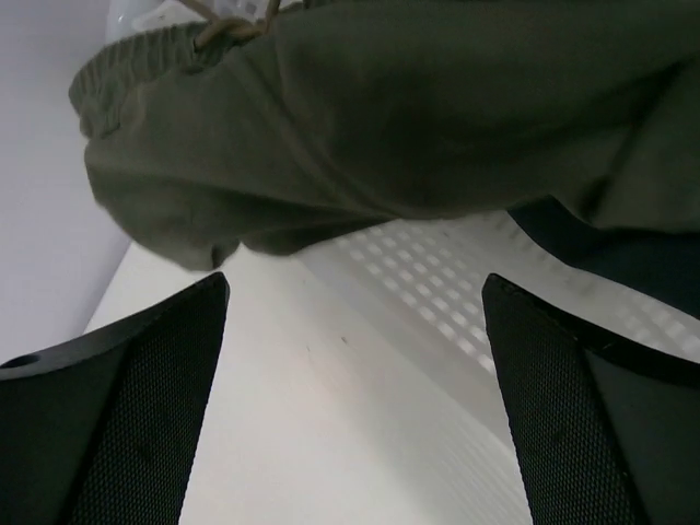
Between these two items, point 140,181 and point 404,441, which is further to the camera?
point 404,441

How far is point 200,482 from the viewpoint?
404 millimetres

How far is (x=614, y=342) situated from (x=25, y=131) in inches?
13.61

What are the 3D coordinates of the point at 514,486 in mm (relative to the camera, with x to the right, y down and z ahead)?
(114, 146, 269)

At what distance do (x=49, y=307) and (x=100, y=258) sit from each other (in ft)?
0.224

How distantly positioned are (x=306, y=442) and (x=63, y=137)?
29.1 cm

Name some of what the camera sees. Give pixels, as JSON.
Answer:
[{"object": "olive shorts", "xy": [382, 109]}, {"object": "dark navy-teal cloth", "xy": [646, 257]}]

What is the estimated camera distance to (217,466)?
0.394 m

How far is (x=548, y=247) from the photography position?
23.3 centimetres

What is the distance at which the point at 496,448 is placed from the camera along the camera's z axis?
0.275 m

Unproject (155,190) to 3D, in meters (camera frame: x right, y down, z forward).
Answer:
(-0.083, -0.031, 0.196)

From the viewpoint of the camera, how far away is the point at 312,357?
34.7 centimetres

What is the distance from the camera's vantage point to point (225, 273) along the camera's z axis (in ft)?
1.297

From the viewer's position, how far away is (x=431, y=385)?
0.298m

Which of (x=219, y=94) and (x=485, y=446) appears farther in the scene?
(x=485, y=446)

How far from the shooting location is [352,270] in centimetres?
33.2

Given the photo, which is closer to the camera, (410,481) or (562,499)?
(562,499)

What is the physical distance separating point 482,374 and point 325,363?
12.3 cm
